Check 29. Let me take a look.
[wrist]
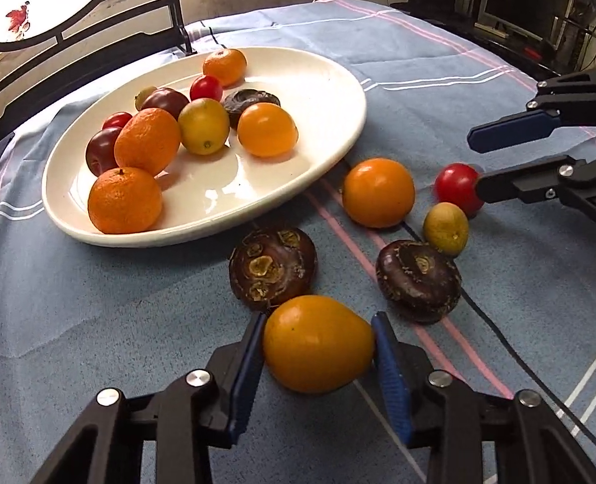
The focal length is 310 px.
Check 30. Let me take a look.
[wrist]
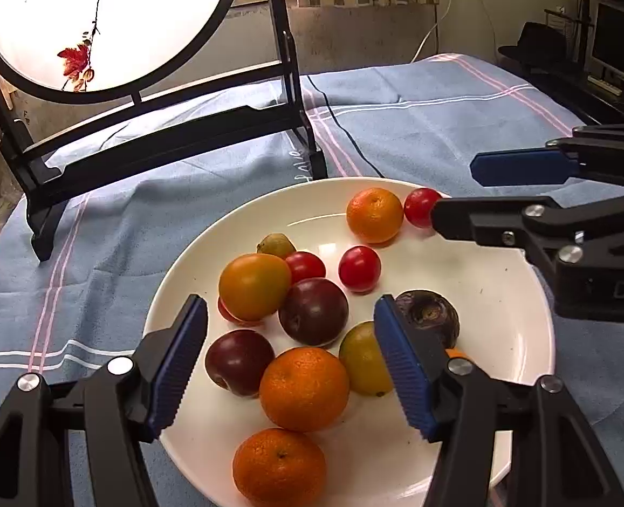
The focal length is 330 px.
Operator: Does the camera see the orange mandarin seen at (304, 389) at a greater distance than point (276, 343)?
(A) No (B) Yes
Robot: (A) No
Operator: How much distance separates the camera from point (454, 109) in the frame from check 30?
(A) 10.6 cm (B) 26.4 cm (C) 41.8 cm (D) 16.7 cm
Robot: (C) 41.8 cm
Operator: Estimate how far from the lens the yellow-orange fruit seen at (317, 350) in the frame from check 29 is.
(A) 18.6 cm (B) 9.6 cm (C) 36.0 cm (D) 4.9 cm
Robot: (B) 9.6 cm
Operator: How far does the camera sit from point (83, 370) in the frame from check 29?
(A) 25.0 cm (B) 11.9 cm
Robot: (B) 11.9 cm
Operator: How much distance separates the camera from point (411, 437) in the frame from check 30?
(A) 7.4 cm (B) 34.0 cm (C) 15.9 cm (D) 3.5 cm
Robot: (C) 15.9 cm
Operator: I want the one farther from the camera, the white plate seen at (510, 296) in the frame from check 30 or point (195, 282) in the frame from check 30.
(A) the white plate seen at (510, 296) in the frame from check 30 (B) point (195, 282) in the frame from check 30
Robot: (B) point (195, 282) in the frame from check 30
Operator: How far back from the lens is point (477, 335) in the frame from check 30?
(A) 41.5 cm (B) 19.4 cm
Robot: (B) 19.4 cm
